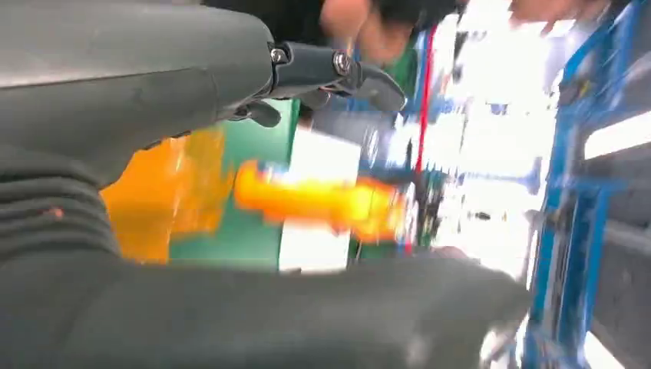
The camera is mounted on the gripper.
1. Need to know the nearer one: point <245, 164> or point <209, 202>.
point <209, 202>
2. For this image, determine the depth of point <239, 164>. Give it in cm. Just the number.
61.9
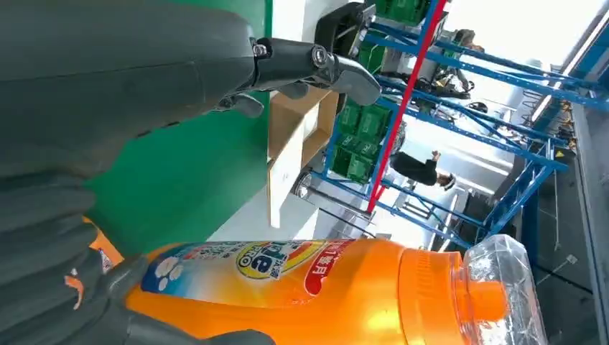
3. Need to know the nearer one: point <210, 120> or point <269, 96>.
point <210, 120>
